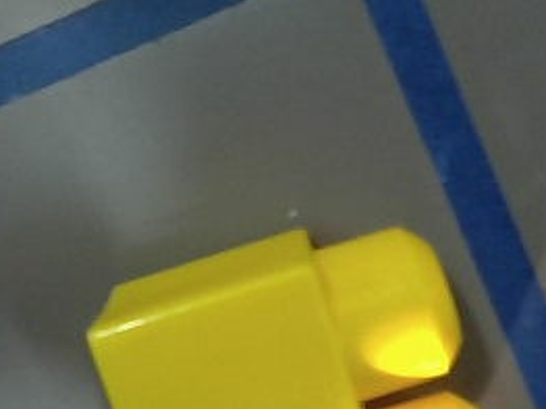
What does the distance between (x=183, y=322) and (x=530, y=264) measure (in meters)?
0.068

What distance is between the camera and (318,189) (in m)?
0.177

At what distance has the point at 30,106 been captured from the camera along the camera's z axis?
175 millimetres

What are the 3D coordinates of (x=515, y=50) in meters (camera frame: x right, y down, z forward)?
(0.044, -0.028, 0.171)

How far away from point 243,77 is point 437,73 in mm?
35

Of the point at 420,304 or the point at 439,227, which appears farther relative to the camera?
the point at 439,227

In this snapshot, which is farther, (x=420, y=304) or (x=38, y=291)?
(x=38, y=291)

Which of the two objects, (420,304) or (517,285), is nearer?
(420,304)

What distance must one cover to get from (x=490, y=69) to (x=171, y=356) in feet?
0.249

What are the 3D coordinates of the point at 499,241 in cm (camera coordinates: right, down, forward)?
(4.2, 0.7, 17.8)

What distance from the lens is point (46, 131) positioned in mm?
176

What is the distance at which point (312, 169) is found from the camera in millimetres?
176

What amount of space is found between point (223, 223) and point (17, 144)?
0.040 metres

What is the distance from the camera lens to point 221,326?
15.4 cm

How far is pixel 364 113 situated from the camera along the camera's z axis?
0.174 meters

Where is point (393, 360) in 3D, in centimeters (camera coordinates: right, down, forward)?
(2.0, 2.6, 15.9)

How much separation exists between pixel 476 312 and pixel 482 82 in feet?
0.143

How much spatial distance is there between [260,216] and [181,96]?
0.026m

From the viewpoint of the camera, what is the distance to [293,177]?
0.579 feet

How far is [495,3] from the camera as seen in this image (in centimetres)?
17.0

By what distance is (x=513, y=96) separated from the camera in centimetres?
17.3
